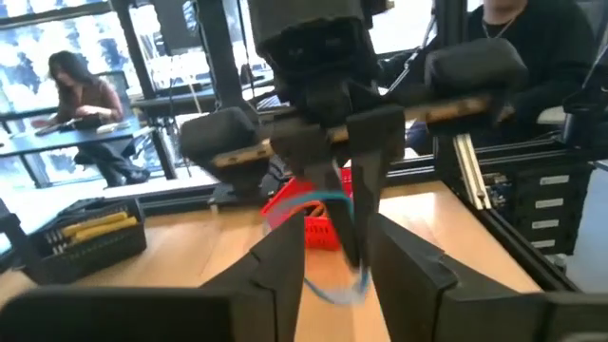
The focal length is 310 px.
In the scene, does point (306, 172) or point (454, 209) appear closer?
point (306, 172)

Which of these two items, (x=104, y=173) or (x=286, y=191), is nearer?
(x=286, y=191)

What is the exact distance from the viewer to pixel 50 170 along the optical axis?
327.8 cm

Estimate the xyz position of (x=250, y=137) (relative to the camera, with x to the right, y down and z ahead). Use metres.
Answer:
(-0.034, -0.022, 0.187)

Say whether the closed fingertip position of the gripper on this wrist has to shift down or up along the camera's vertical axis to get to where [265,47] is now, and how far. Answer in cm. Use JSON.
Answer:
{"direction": "up", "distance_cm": 7.9}

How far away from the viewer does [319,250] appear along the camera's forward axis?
407 millimetres

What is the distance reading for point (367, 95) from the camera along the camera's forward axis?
171mm

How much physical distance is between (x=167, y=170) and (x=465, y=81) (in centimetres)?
230.7

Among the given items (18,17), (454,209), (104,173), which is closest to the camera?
(454,209)

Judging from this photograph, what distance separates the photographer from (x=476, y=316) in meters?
0.05

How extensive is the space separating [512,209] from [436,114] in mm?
475

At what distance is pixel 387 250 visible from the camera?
0.09 meters

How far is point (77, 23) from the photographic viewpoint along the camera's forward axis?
265.1cm

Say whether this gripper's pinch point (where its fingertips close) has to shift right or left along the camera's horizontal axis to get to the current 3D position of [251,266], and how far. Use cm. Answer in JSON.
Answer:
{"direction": "left", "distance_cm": 2.2}

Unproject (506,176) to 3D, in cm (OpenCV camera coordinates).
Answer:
(34.5, 0.4, 52.6)

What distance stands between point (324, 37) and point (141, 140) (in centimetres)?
268.5

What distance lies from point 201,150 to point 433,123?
0.465 feet

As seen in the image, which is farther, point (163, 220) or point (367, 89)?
point (163, 220)

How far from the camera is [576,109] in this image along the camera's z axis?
0.50 meters

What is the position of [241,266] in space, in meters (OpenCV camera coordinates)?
(-0.014, 0.020, 0.067)

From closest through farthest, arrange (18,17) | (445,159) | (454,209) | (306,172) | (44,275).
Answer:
(306,172) < (44,275) < (454,209) < (445,159) < (18,17)

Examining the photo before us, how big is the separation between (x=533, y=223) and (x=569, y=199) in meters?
0.07

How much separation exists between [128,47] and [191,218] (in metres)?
0.89

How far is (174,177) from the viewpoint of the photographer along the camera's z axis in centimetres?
222.6

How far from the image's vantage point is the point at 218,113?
18.2 cm

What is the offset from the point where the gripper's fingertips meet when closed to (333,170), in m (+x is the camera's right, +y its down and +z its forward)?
(0.004, -0.021, 0.055)

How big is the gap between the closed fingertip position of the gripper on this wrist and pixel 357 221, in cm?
4.7
